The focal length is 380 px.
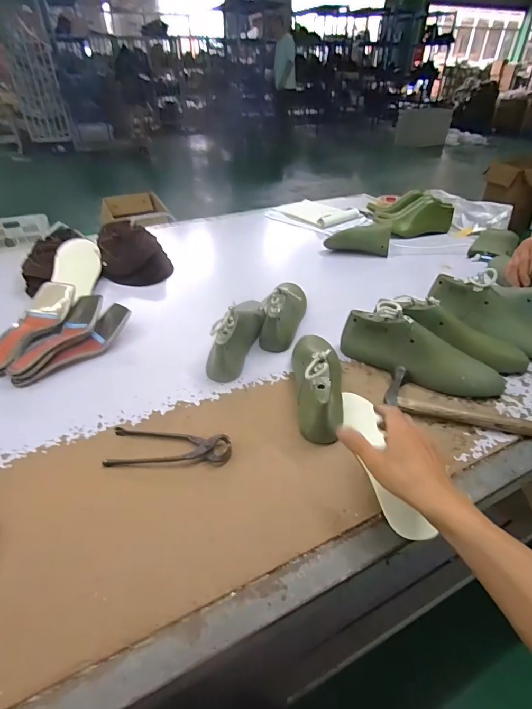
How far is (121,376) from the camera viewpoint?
0.649 meters

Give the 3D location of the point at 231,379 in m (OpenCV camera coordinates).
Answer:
(-0.059, 0.042, 0.645)

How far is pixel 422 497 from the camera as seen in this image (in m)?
0.358

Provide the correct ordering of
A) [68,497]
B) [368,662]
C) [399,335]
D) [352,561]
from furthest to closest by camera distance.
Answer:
1. [368,662]
2. [399,335]
3. [68,497]
4. [352,561]

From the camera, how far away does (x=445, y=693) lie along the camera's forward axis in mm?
857

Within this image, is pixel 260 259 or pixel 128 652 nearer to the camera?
pixel 128 652

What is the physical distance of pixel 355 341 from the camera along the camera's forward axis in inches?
26.86

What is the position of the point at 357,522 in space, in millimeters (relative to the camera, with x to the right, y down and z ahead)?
(106, 196, 440)

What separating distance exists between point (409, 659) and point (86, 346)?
3.368 ft

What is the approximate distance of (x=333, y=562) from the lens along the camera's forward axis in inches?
15.70

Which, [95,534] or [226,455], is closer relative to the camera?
[95,534]

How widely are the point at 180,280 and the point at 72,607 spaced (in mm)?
803

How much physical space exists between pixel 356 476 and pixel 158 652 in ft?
0.932

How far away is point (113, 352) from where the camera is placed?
70.0 centimetres

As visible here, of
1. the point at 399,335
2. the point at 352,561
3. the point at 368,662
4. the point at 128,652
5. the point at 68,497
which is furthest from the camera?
the point at 368,662

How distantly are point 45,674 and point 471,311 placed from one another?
82.0cm

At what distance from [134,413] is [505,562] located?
0.494 m

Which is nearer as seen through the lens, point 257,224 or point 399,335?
point 399,335

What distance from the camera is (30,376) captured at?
629 millimetres

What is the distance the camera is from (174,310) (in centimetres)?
90.0

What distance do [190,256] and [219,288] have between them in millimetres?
195

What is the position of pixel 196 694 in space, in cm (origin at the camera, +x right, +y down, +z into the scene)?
(-10.1, 49.2, 53.4)

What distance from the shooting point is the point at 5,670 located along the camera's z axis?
32.6 centimetres
